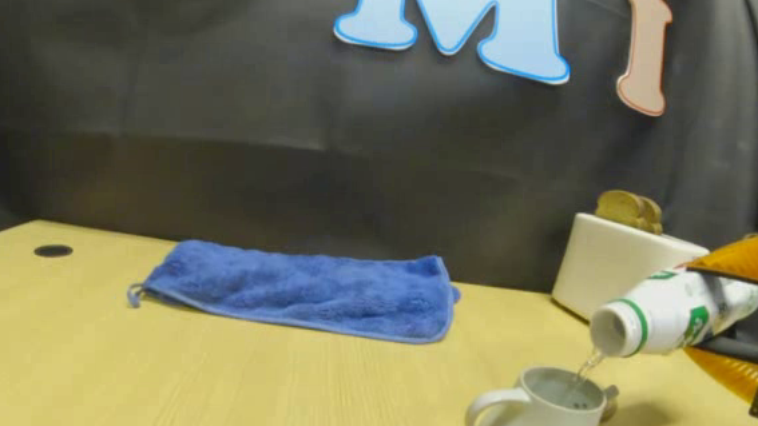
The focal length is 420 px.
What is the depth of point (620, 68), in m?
0.585
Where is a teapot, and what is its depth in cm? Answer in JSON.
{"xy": [538, 423], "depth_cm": 22.7}
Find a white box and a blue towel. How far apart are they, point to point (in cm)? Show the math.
White box: at (618, 266), depth ≈ 52.5 cm
Blue towel: at (304, 293), depth ≈ 48.2 cm
Gap across the image ≈ 45.8 cm
Depth gap = 52.5 - 48.2 = 4.3 cm
Distance = √(gap across the image² + depth gap²) = √(45.8² + 4.3²) = 46.0 cm
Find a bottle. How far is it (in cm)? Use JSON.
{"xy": [669, 313], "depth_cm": 21.4}
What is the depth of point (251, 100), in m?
0.609
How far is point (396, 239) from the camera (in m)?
0.673
